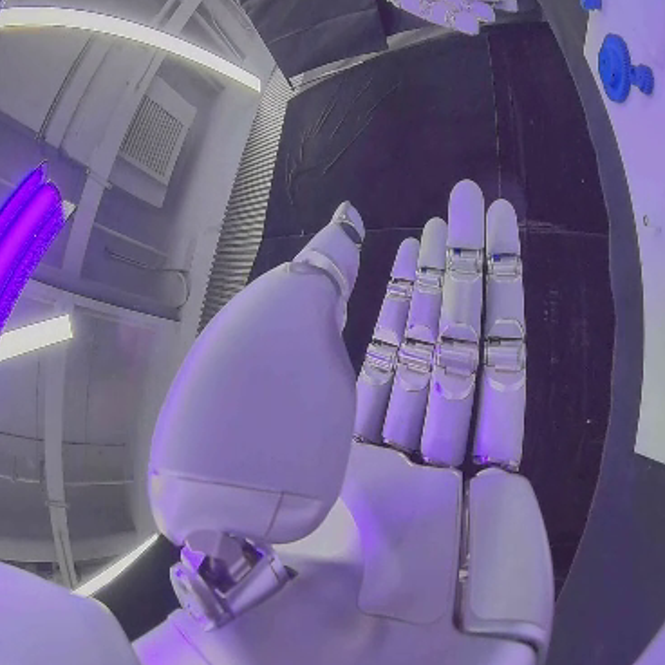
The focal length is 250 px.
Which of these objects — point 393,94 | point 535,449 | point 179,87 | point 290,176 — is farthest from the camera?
point 179,87

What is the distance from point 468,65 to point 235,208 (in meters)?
1.353

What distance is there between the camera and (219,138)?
164.5 centimetres

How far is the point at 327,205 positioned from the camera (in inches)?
36.19

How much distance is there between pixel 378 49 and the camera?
0.823 meters

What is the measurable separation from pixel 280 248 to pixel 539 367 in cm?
102.0

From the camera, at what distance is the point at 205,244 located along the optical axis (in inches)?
61.56

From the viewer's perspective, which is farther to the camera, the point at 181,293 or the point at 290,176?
the point at 181,293

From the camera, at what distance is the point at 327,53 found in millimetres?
891

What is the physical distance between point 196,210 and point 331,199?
135.3cm

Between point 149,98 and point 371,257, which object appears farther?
point 149,98

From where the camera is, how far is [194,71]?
1468mm

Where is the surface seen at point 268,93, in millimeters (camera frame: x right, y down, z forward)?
(-454, -1323, 1348)

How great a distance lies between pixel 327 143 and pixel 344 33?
1.542 feet

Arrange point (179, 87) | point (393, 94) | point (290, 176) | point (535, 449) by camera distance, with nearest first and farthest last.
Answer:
point (535, 449)
point (393, 94)
point (290, 176)
point (179, 87)

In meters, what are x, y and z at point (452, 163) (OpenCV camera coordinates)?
(0.383, -0.420, 0.647)

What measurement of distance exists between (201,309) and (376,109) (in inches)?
55.21

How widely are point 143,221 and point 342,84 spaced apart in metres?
1.795

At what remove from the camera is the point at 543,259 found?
49.4cm

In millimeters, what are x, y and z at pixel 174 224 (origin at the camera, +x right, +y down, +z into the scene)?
(-1394, -726, 1809)

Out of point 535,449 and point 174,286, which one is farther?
point 174,286

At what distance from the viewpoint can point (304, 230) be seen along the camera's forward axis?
3.198ft

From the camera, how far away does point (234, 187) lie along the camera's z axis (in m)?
1.416
